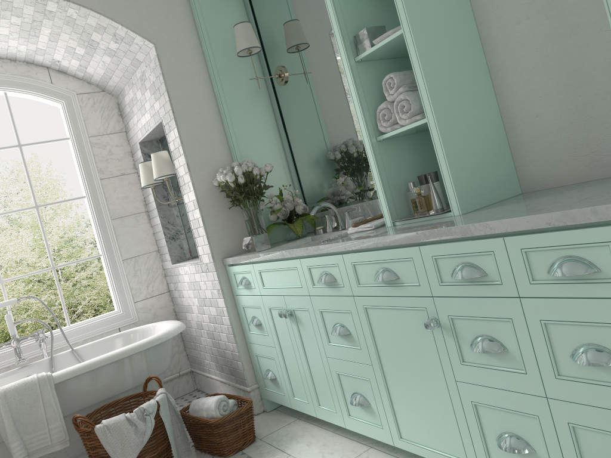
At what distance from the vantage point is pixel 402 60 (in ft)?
9.34

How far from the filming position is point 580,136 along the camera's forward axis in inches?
87.4

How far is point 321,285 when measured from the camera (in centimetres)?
279

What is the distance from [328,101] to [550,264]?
7.15 feet

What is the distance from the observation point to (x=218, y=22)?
13.1 ft

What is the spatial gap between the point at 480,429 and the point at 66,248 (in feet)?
27.8

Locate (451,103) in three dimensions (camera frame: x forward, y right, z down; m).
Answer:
(2.34, 0.64, -0.46)

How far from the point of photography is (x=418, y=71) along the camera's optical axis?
229cm

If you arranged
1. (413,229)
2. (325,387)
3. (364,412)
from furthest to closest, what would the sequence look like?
(325,387)
(364,412)
(413,229)

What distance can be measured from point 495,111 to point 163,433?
2551 mm

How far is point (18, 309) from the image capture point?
28.1 ft

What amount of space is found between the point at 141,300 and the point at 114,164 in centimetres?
122

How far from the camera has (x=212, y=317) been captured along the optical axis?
159 inches

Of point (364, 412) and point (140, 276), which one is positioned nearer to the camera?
point (364, 412)

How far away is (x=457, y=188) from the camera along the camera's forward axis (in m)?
2.28

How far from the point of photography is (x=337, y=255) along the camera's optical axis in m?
2.61

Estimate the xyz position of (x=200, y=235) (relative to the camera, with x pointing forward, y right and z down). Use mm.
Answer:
(3855, -768, 208)

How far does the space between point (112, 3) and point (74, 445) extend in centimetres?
295

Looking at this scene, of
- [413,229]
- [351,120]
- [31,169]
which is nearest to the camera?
[413,229]

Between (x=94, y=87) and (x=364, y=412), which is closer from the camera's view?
(x=364, y=412)

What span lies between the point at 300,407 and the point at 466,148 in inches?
77.0

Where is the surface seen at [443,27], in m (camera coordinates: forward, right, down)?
(2.38, 0.62, -0.81)

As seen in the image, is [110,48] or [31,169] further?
[31,169]
